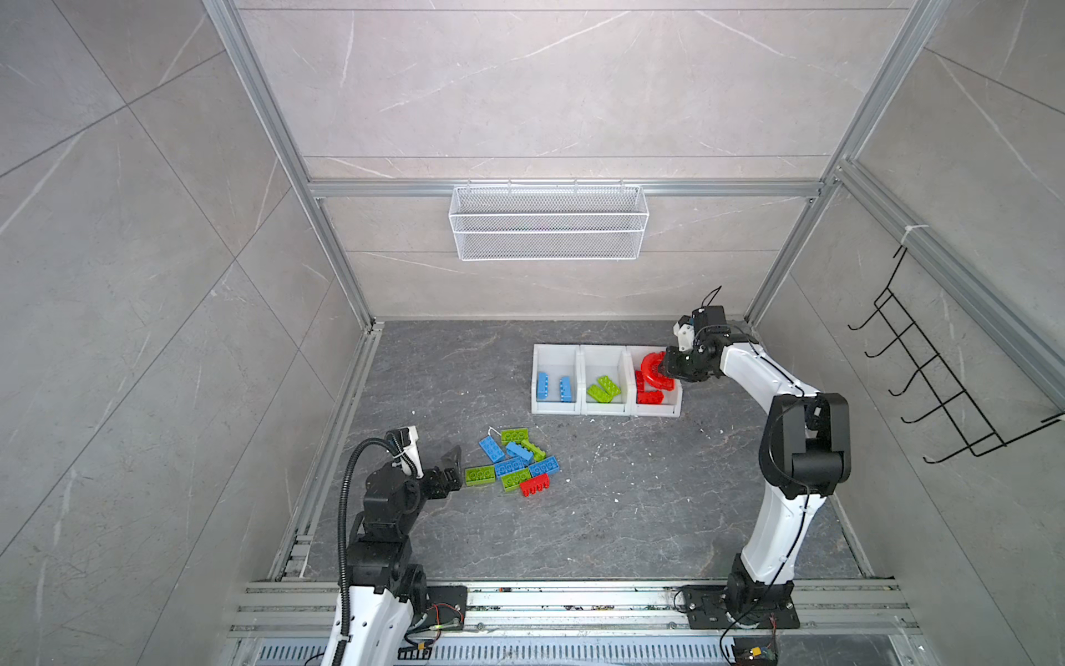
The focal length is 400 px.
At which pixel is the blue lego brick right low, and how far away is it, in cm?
(566, 389), 103.1 cm
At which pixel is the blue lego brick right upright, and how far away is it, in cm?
(543, 378), 105.1 cm
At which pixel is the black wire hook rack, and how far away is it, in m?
(927, 363), 0.688 m
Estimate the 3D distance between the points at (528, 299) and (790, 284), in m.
0.732
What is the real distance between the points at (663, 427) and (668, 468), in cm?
10.9
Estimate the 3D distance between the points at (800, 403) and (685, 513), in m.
0.435
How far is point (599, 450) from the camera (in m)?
0.959
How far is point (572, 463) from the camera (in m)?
0.940
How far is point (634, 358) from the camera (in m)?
1.043
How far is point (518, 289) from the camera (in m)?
1.187
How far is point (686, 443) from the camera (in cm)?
97.5
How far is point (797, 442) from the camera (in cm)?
53.1
